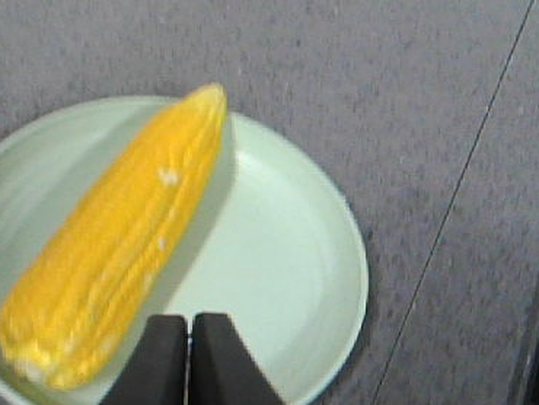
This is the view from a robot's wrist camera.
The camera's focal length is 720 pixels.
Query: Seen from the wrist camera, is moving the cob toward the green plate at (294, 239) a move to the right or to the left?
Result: right
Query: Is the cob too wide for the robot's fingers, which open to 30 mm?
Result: yes
